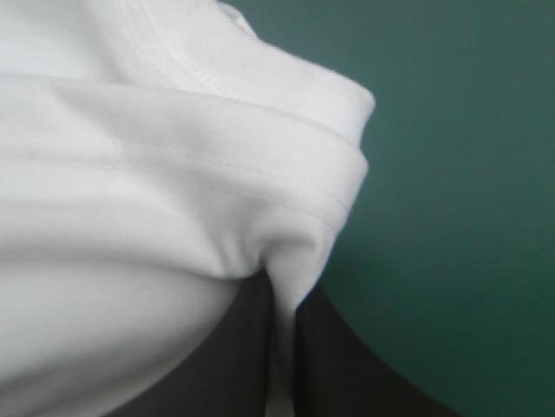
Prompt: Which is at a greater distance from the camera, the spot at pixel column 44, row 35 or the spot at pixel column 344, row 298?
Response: The spot at pixel column 344, row 298

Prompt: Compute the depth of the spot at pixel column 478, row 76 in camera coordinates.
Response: 0.15 metres

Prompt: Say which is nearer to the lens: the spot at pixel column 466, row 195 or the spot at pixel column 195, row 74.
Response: The spot at pixel column 195, row 74

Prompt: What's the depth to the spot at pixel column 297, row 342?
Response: 0.09 metres

